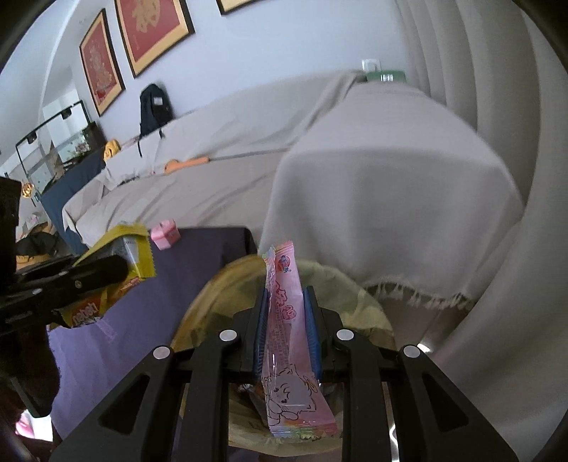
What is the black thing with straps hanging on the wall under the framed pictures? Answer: It looks like a backpack.
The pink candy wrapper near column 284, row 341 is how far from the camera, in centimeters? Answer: 11.1 centimeters.
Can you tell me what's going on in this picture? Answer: A black gripper holds a pink wrapper with cartoon drawings over a lined bin, while another black gripper on the left holds a yellow packet, with sheet-draped furniture behind them.
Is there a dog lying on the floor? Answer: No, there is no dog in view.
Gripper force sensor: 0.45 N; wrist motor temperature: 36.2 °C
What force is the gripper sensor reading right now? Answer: The gripper force sensor reads 0.45 N.
